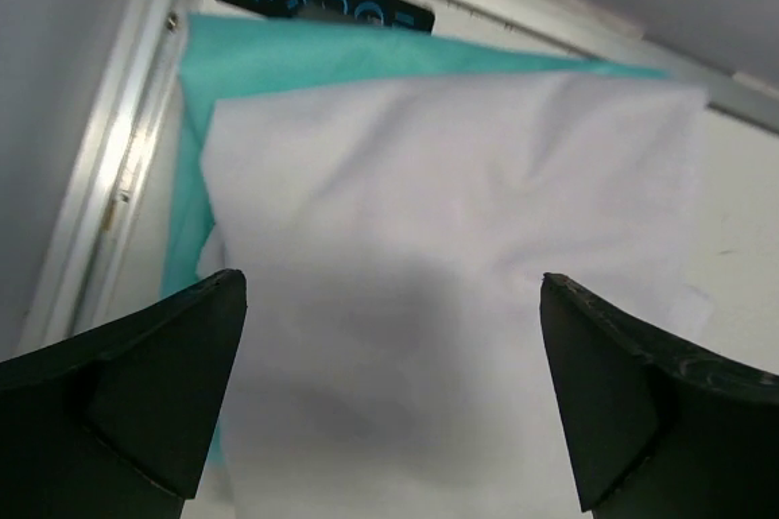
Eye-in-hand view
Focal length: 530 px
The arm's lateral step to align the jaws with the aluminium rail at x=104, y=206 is 0.145m to the left.
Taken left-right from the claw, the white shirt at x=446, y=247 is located 0.021m to the right.
